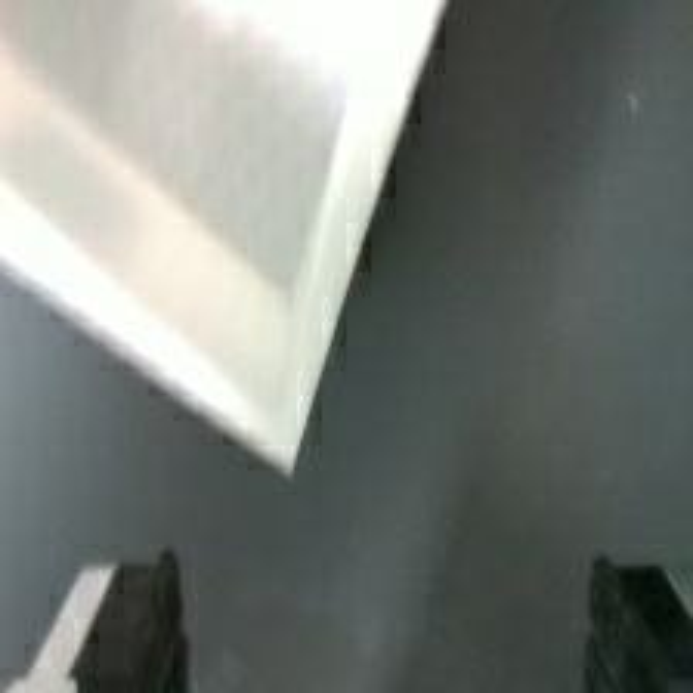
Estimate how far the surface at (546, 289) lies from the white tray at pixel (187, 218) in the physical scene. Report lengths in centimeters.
9.9 centimeters
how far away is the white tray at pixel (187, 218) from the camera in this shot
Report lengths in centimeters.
12.4 centimeters
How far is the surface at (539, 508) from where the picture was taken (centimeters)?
15.7 centimeters
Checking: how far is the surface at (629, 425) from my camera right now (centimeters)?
15.3 centimeters
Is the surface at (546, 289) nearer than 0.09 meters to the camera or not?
no
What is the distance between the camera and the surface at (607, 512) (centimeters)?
15.9 centimeters
